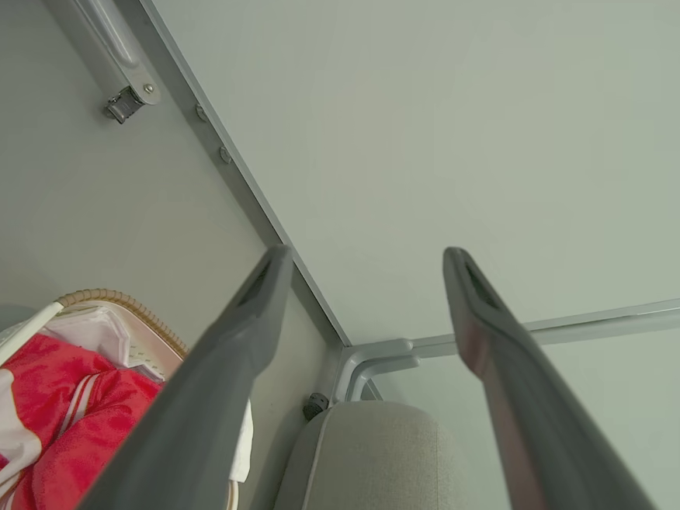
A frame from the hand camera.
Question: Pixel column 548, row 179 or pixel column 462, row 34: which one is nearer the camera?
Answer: pixel column 462, row 34

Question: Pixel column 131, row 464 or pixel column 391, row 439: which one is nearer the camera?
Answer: pixel column 131, row 464

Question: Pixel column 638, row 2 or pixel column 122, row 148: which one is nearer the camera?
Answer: pixel column 638, row 2

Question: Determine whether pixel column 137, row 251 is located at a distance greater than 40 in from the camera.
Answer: Nope.

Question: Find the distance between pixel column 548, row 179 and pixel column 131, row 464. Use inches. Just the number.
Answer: 27.7

